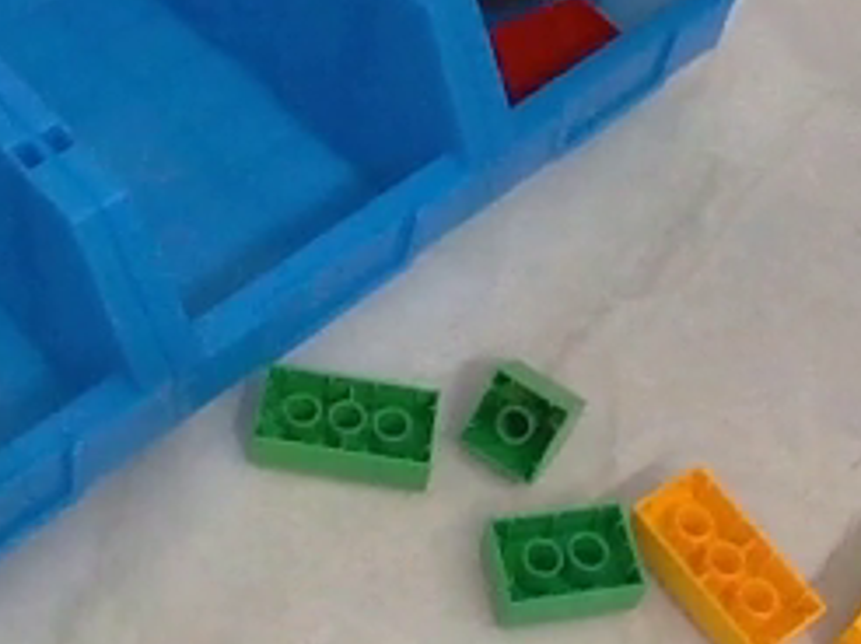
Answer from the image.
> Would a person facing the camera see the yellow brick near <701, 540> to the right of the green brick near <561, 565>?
no
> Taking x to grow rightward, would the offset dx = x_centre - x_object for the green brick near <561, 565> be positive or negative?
negative
